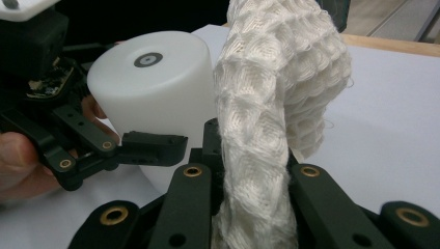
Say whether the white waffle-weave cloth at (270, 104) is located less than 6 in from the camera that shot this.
Yes.
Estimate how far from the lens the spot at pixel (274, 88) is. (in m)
Approximately 0.072 m.
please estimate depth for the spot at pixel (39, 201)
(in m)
Approximately 0.239 m.
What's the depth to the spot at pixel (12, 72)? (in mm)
Approximately 134 mm.
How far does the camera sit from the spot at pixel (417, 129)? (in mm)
Approximately 213 mm.
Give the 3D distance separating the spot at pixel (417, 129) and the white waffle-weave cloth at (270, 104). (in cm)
Approximately 22.4 cm.
